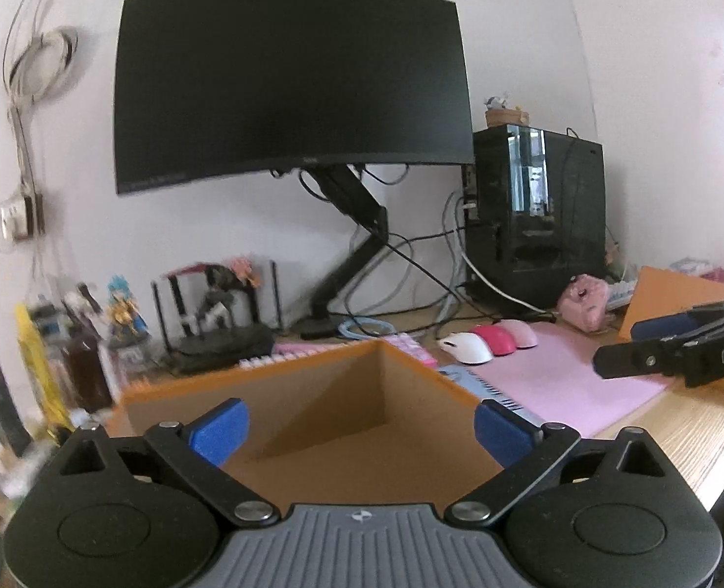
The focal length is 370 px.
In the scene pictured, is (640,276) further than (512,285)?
No

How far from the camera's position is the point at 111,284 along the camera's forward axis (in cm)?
46.4

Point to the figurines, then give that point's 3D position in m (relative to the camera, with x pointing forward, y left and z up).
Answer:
(126, 311), at (0.480, 0.360, -0.021)

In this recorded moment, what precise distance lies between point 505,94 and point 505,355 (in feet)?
2.417

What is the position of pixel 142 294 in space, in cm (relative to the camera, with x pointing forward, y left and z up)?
(69.3, 47.3, 0.6)

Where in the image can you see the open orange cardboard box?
(423, 375)

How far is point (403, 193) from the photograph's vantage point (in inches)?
32.52

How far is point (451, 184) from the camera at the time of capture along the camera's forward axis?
861 mm

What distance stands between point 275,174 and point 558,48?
3.467ft

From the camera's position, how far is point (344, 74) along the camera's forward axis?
500 mm

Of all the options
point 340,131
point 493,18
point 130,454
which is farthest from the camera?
point 493,18

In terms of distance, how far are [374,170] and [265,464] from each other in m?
0.643

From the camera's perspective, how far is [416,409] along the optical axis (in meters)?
0.349

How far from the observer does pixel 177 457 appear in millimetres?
74

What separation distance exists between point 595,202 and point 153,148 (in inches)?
38.27

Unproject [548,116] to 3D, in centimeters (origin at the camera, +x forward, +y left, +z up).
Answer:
(91.8, -55.8, 54.7)

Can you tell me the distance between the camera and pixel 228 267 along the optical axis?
726 mm

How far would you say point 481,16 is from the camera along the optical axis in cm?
78.8

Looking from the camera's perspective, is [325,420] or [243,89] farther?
[243,89]
